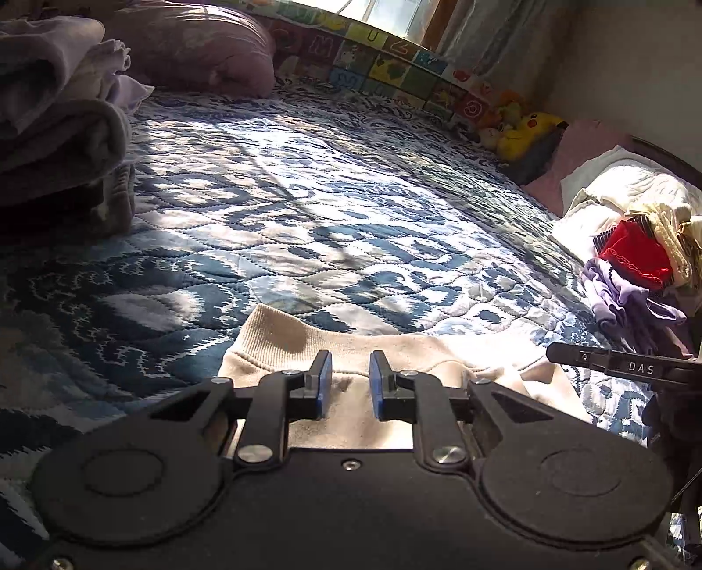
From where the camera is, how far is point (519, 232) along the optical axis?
690mm

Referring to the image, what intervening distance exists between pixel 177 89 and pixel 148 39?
201mm

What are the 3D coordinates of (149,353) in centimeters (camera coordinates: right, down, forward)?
(-12.7, 4.4, 17.4)

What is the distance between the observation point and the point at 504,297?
396 millimetres

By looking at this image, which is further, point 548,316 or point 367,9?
point 367,9

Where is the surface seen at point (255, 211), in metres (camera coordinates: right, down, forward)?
(-0.107, -0.078, 0.343)

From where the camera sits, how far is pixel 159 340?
0.603ft

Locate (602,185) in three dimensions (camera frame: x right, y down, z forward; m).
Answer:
(0.780, -0.304, 0.769)

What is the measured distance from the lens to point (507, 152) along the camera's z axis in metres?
1.45

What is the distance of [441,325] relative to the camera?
0.997 feet

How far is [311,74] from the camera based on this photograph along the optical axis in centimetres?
129.2

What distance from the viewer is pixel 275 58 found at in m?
1.20

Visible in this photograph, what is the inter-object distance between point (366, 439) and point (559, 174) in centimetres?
139.9

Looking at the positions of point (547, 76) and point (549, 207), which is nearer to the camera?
point (549, 207)

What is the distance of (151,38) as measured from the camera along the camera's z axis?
0.60m

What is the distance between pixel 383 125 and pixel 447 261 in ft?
3.02

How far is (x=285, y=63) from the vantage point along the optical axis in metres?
1.23

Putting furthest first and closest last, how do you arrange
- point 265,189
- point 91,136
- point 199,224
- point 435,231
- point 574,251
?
point 574,251 > point 435,231 > point 265,189 > point 199,224 > point 91,136

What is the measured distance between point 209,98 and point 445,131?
1.18 metres

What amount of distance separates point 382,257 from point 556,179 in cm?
119.6

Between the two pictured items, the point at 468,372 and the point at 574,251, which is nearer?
the point at 468,372

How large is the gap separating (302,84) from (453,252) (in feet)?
4.02

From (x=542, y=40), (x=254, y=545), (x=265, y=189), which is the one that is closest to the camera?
(x=254, y=545)
